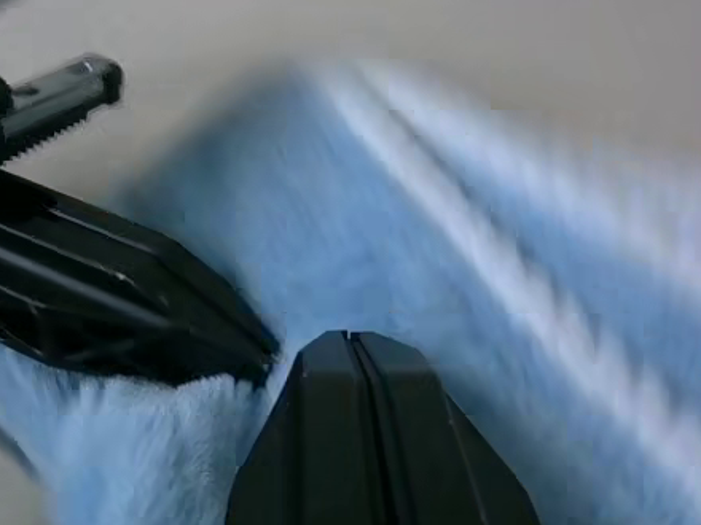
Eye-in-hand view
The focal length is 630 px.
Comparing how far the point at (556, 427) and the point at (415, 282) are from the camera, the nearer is the point at (556, 427).
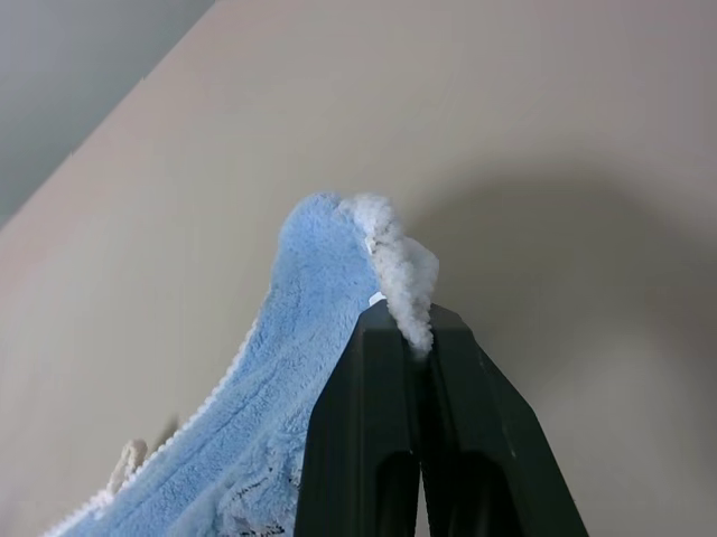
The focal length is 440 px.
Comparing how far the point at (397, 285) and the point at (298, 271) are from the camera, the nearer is the point at (397, 285).
